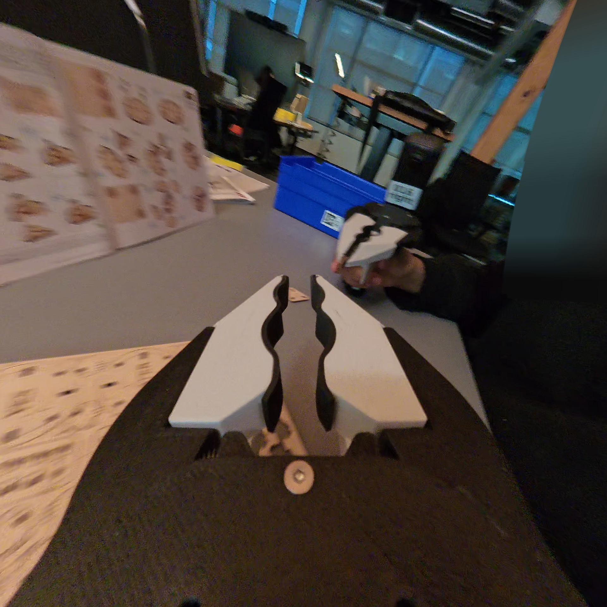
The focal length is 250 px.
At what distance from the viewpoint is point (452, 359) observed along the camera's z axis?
0.344 metres

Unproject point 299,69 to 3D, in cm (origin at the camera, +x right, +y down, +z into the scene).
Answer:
(-4.7, -299.5, 325.8)

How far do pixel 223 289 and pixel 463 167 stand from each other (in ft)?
8.359

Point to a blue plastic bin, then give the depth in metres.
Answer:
(315, 193), 0.511 metres

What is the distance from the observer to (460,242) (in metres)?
2.046

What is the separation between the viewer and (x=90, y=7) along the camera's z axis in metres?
0.240

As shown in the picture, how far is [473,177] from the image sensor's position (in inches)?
83.41

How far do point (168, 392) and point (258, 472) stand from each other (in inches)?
1.41

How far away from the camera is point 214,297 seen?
0.907ft

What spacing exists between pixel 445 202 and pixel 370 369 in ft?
8.355

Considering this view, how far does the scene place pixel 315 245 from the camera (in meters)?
0.484

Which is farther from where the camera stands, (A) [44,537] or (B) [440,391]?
(A) [44,537]

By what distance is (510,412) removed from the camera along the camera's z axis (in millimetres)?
265

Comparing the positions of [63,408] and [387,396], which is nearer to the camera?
[387,396]

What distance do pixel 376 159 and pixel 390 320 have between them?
5.218 feet

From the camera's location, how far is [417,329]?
37.6 cm

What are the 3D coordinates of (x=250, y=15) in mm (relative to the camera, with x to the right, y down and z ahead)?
(-972, -5329, 4704)

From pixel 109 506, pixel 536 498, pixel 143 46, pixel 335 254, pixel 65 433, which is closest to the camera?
pixel 109 506
